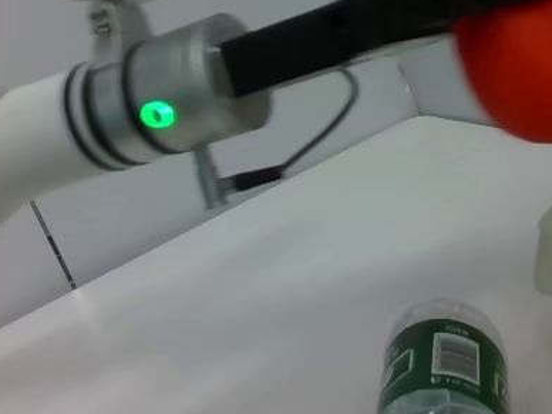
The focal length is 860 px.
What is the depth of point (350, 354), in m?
0.534
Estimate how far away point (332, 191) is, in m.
0.825
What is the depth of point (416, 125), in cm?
92.3
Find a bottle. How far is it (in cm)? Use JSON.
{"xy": [447, 384], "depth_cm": 36.8}
